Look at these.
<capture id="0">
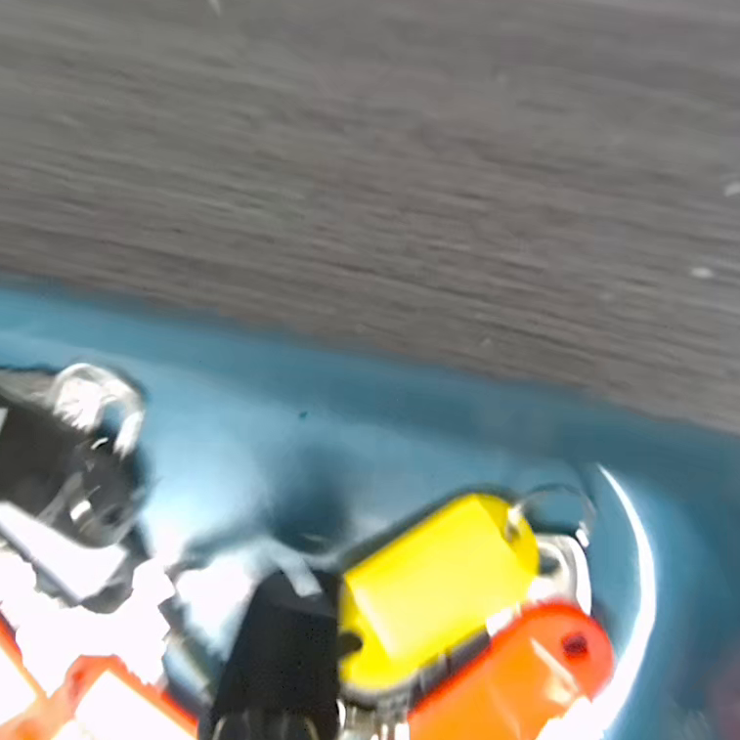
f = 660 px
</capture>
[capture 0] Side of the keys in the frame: left.
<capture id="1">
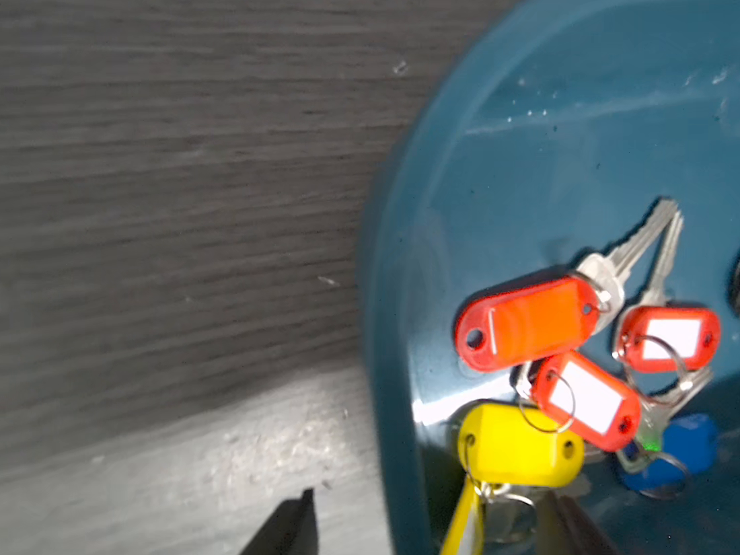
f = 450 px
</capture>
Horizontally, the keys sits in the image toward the right.
